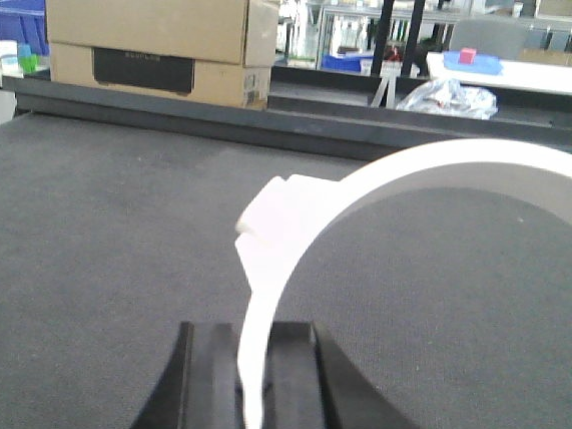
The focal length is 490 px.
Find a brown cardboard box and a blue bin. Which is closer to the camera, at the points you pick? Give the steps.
Brown cardboard box: at (214, 30), depth ≈ 100.8 cm
Blue bin: at (16, 20), depth ≈ 171.3 cm
Comparison: 100.8 < 171.3
Closer: brown cardboard box
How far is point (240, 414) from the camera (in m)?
0.089
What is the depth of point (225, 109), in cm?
104.1
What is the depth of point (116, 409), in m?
0.457
